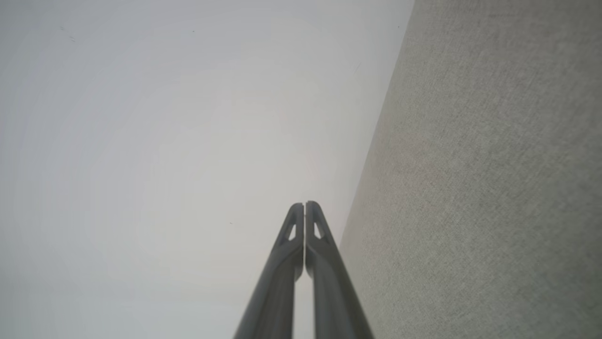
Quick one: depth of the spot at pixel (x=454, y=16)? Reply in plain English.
Depth: 20.9 centimeters.
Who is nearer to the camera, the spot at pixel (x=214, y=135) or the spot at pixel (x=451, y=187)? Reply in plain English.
Pretty sure it's the spot at pixel (x=451, y=187).
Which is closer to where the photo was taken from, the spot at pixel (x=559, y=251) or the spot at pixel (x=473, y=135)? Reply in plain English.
The spot at pixel (x=559, y=251), it seems.
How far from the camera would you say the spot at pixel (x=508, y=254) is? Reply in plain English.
Roughly 13.9 centimeters from the viewpoint.
